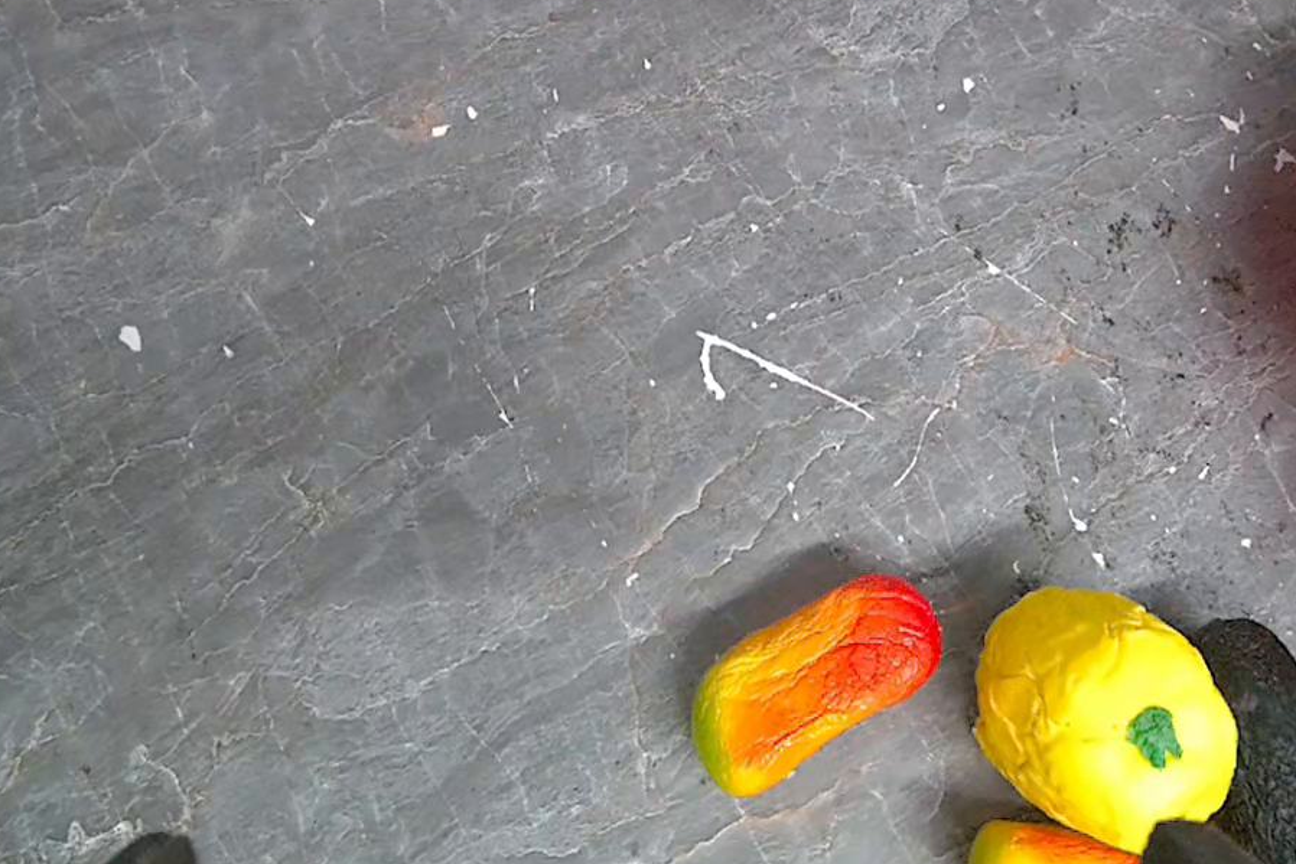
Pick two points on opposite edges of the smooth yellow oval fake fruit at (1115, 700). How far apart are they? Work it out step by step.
True size: about 6.0 cm
Edges: (1043, 810), (1166, 625)
Apparent size = sqrt((1166 - 1043)^2 + (810 - 625)^2) = 222 px
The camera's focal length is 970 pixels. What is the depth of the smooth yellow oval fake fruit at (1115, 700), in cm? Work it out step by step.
Depth = focal length * true size / apparent size = 970 * 6.0 / 222 = 26.2 cm
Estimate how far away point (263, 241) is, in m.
0.36
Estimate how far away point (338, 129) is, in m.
0.37
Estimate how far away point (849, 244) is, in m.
0.37
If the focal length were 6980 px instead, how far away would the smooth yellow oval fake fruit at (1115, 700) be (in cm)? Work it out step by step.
Depth = focal length * true size / apparent size = 6980 * 6.0 / 222 = 188.6 cm
